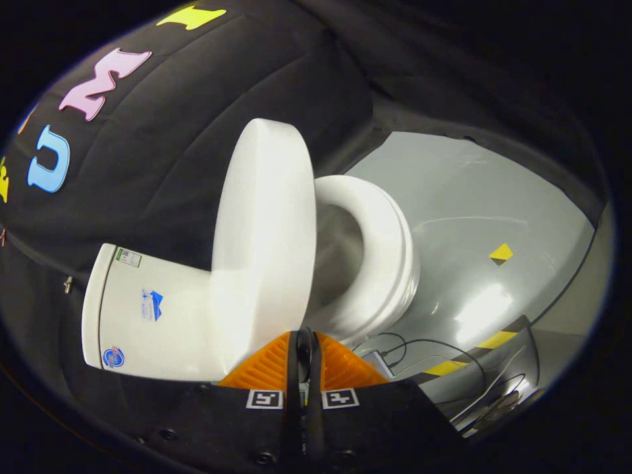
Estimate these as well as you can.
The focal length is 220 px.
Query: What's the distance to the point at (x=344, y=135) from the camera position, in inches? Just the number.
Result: 32.0
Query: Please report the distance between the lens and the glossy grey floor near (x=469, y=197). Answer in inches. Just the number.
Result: 20.7
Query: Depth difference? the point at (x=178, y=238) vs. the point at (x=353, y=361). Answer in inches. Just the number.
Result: 27.6
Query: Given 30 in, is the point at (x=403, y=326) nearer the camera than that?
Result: yes
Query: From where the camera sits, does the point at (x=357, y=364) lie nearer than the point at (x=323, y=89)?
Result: yes
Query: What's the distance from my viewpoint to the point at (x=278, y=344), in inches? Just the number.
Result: 4.6
